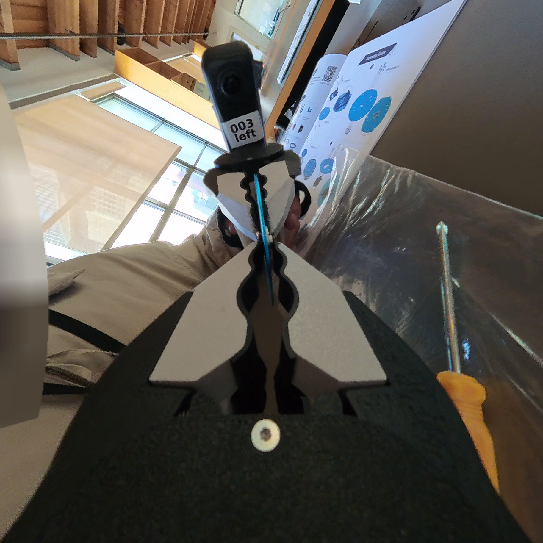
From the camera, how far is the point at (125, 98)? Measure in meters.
3.70 m
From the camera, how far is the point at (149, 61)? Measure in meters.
4.06 m
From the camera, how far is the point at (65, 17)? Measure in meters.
3.02 m
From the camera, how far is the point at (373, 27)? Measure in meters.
0.30 m
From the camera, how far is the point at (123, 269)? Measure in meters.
0.36 m
